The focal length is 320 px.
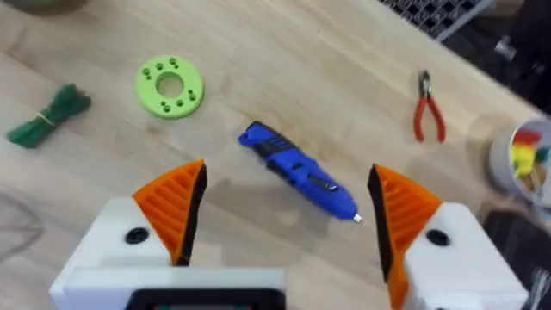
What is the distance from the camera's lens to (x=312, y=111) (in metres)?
0.503

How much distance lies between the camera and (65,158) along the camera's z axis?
1.340ft

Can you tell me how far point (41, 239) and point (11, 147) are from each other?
122 millimetres

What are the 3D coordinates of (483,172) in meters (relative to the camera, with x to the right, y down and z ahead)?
(0.373, 0.041, 0.575)

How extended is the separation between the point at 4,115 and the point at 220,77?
27.7cm

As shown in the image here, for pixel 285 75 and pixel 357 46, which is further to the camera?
pixel 357 46

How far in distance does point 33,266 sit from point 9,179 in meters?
0.112

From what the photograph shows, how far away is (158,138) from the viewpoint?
440 millimetres

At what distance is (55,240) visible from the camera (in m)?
0.397

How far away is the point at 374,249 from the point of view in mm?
501

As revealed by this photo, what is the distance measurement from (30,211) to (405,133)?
0.559 m

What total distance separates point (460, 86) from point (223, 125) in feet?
1.463

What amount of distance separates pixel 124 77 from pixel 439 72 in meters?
0.530

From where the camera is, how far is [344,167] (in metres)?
0.506

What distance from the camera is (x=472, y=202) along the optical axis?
56.1 centimetres

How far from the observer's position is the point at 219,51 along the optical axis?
0.476 meters

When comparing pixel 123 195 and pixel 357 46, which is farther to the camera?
pixel 357 46

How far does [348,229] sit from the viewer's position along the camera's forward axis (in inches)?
19.46

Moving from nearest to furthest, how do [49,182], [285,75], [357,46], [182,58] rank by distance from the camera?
[49,182], [182,58], [285,75], [357,46]

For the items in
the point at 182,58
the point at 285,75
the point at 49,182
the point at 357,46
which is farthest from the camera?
the point at 357,46

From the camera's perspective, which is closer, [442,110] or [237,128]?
[237,128]

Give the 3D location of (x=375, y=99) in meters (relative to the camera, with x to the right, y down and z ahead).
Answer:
(0.164, -0.087, 0.537)

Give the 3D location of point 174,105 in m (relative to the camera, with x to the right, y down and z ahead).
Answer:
(-0.143, -0.061, 0.429)
